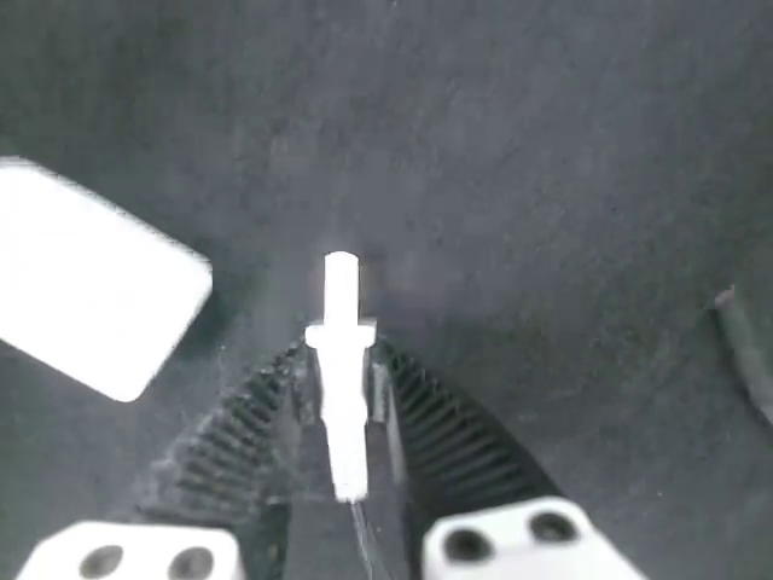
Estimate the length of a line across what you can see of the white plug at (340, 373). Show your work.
Physical size: about 6.0 cm
Endpoints: (340, 251), (340, 500)
Size in the image = 500 - 251 = 249 px
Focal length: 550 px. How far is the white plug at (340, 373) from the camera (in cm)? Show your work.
Depth = focal length * physical size / size in the image = 550 * 6.0 / 249 = 13.3 cm
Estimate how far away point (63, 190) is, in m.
0.11
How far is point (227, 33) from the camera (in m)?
0.11
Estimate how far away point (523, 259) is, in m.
0.13
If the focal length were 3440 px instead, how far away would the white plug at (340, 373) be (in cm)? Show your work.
Depth = focal length * physical size / size in the image = 3440 * 6.0 / 249 = 82.9 cm
